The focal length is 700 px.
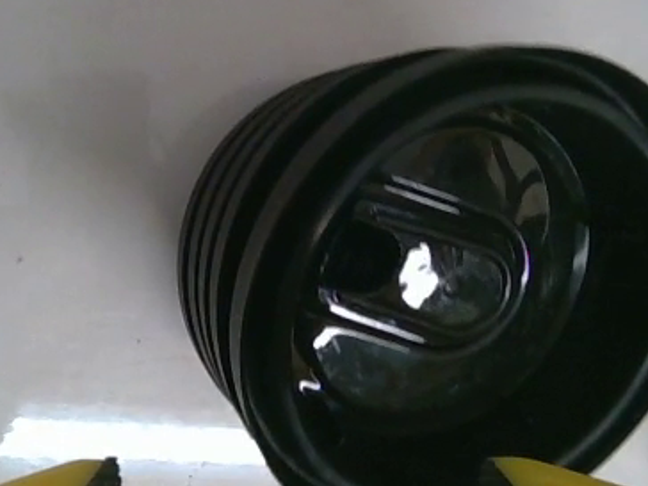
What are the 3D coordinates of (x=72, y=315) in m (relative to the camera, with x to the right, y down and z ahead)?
(-0.060, 0.017, 0.163)

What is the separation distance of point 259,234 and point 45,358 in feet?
0.25

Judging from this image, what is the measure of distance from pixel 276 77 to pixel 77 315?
74 millimetres

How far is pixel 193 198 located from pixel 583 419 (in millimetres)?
96

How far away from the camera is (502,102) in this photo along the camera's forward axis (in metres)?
0.12

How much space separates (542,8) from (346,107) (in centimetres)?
9.9

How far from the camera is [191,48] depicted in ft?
0.53

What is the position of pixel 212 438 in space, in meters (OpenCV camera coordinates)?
(-0.029, 0.050, 0.179)

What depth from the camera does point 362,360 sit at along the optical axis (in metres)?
0.14

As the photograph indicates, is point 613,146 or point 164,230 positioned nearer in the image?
point 613,146

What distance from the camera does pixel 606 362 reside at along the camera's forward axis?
0.476 ft

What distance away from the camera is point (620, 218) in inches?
5.48

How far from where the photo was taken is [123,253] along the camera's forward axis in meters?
0.16

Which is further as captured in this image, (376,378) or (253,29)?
(253,29)

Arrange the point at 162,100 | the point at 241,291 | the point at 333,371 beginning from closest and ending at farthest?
the point at 241,291, the point at 333,371, the point at 162,100

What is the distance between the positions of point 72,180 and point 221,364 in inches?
2.33

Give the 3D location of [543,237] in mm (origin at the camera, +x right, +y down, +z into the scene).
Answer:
(46, -1, 150)

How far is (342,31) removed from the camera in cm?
17.3

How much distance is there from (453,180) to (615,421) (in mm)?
57

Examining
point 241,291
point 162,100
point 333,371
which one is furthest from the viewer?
point 162,100

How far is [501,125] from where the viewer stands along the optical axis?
137 millimetres

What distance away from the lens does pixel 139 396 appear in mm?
171

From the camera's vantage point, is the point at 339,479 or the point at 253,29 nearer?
the point at 339,479
